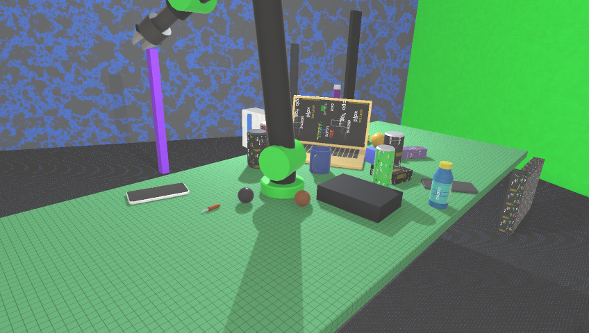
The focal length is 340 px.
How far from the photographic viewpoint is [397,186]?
1.052 meters

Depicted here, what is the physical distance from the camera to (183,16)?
0.996 meters

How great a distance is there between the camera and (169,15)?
3.277ft

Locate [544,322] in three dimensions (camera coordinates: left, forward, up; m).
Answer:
(-1.200, 1.654, -0.753)

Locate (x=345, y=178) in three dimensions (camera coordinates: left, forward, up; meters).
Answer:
(-0.145, 0.979, -0.035)

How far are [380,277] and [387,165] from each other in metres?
0.399

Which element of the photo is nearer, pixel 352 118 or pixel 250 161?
pixel 250 161

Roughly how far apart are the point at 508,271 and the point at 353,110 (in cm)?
148.9

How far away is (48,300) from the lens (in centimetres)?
55.6

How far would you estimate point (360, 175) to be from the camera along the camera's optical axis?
112.4 centimetres

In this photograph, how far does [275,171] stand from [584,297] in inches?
77.38

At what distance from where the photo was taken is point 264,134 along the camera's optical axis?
1120 mm

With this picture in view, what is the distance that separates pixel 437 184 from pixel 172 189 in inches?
28.07

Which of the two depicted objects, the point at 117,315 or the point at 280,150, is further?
the point at 280,150

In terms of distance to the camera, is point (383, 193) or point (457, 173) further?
point (457, 173)

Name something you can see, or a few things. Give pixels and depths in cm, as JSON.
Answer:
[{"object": "phone", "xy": [156, 193], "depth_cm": 92.8}, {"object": "bottle", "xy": [441, 186], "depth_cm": 89.6}, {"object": "mug", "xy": [320, 159], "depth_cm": 110.6}, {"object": "can", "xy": [383, 165], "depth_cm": 96.5}]

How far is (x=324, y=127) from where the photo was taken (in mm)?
1385

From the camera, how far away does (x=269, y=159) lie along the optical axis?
0.917 meters
